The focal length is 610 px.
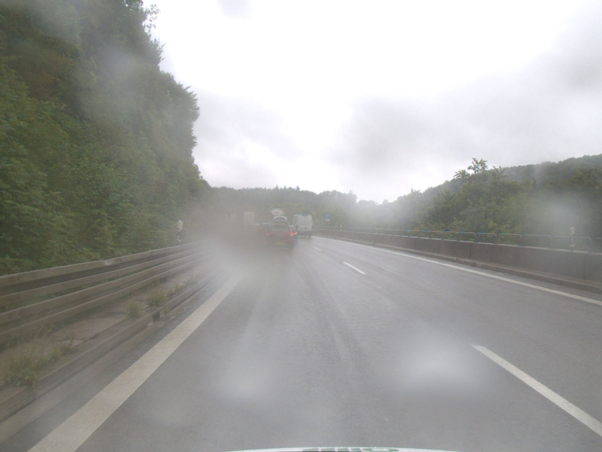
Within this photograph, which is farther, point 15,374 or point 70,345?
point 70,345

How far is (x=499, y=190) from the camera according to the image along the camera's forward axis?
49.9 m

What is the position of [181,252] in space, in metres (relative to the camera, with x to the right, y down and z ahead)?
(-3.23, 0.68, 16.52)

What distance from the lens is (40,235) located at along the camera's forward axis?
908cm

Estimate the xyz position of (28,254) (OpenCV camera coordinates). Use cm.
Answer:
(-397, 40, 897)

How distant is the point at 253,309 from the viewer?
1111 centimetres

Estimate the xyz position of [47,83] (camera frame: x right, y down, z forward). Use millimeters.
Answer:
(-8198, -4407, 19895)

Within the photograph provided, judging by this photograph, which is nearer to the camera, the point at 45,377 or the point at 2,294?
the point at 45,377

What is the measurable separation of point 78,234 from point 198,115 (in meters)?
66.4

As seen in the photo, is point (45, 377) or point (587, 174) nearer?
point (45, 377)

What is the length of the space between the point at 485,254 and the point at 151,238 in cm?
1503

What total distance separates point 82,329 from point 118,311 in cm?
163

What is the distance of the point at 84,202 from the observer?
13.0 m

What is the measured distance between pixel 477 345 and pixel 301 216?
202ft

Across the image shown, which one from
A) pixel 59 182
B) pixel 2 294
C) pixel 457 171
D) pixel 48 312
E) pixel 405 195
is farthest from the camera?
pixel 405 195

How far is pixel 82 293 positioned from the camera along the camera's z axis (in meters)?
9.86

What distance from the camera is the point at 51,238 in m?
9.28

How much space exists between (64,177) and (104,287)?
4.14 m

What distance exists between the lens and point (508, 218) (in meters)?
38.7

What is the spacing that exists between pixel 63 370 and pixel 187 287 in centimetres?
789

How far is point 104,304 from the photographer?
9700 mm

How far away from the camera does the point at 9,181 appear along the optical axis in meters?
9.30

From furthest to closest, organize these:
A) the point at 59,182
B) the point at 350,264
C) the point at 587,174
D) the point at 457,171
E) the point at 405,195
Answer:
the point at 405,195
the point at 457,171
the point at 587,174
the point at 350,264
the point at 59,182
